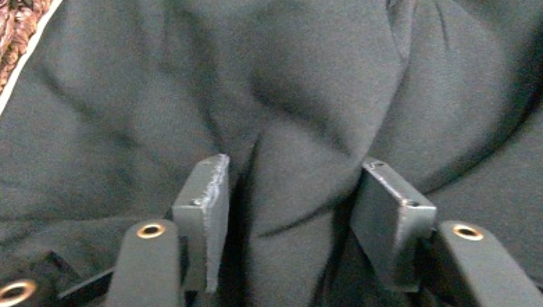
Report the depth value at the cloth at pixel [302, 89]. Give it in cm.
Looks like 9.2 centimetres.
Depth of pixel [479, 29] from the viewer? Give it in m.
It's about 0.123 metres away.
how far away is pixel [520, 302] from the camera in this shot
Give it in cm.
Estimated at 4.9 centimetres.
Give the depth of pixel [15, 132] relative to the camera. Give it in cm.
Looks like 8.8 centimetres.
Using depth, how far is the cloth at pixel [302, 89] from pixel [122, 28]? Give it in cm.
It comes to 6.6 centimetres.
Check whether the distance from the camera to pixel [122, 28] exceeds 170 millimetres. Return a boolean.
false
